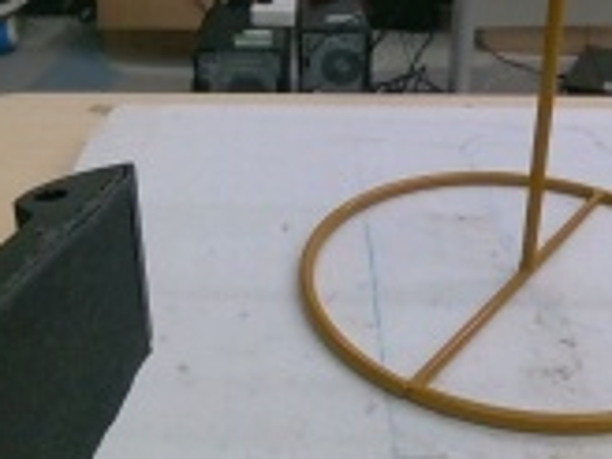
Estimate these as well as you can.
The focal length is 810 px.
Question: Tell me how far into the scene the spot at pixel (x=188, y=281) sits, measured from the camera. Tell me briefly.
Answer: 30.1 centimeters.

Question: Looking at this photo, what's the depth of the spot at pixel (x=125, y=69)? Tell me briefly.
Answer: Roughly 248.9 centimeters from the viewpoint.

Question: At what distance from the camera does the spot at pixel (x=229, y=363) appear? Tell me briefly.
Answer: Close to 26.0 centimeters.

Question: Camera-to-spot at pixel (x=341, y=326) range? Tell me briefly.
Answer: It's roughly 27.5 centimeters from the lens.

